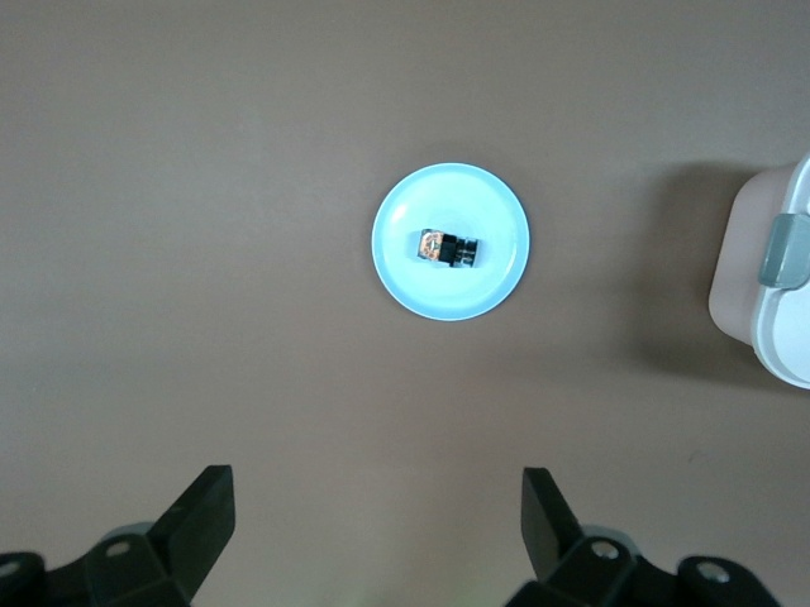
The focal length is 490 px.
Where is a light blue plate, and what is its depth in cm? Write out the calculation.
Pixel: (462, 201)
Edge pixels: (372, 242), (529, 242)
Apparent size = 529 - 372 = 157 px
Actual size ≈ 18.6 cm
Distance from the camera = focal length × actual size / apparent size = 490 × 18.6 / 157 = 58.1 cm
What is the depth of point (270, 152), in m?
0.60
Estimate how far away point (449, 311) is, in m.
0.60
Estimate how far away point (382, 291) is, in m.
0.61
